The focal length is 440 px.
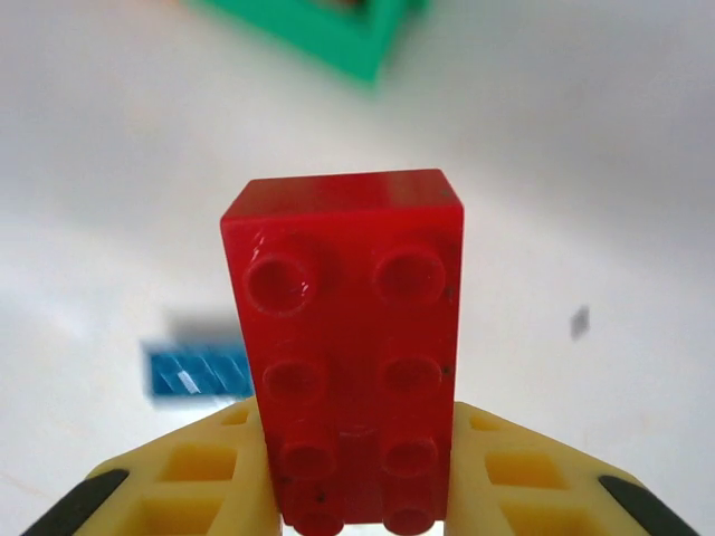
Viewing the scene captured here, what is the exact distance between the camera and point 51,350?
27.4cm

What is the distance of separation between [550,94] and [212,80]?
0.187 m

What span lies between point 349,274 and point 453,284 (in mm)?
15

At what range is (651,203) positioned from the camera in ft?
0.712

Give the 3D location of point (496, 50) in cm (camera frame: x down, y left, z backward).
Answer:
(-11.4, -7.4, -22.8)

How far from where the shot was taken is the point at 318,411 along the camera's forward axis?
71 mm

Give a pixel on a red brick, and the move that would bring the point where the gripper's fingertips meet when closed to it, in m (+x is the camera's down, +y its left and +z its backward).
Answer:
[341,335], offset (-0.023, 0.003, 0.027)

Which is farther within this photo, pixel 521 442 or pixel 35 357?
pixel 35 357

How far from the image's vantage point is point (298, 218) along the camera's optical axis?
0.203 ft

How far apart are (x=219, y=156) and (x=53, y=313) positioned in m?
0.147

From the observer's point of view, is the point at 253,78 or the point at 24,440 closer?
the point at 253,78

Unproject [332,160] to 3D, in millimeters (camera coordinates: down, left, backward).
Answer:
(-60, 13, -243)

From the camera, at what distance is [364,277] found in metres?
0.064

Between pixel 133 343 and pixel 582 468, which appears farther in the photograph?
pixel 133 343

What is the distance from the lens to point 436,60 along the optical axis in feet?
0.765

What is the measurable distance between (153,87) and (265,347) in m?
0.250

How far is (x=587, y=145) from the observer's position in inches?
8.72

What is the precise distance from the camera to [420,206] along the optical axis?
0.203ft
